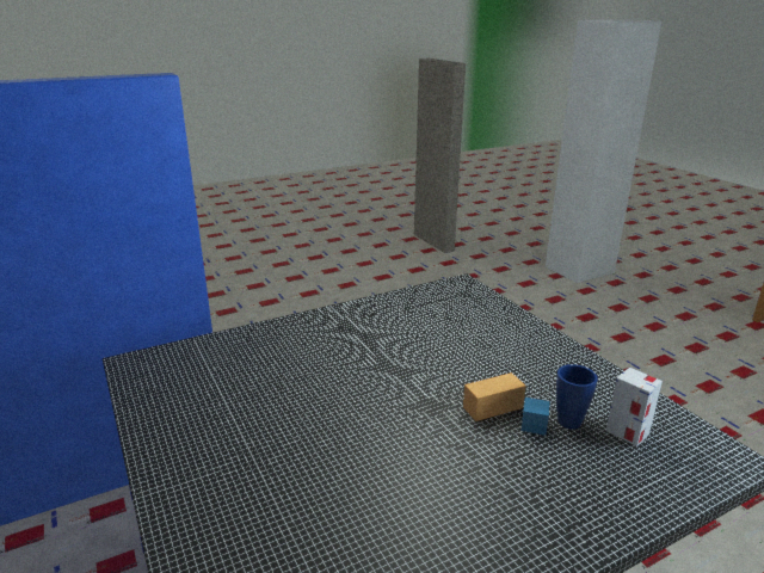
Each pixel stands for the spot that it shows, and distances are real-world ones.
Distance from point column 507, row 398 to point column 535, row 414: 6.8cm
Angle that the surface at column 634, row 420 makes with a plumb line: 0 degrees
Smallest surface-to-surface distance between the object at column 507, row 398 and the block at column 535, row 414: 2.0cm
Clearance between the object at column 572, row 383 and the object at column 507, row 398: 5.5cm
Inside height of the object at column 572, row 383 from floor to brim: 9.8cm
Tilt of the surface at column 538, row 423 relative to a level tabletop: 90 degrees
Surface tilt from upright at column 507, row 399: 0 degrees
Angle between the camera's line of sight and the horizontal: 25 degrees
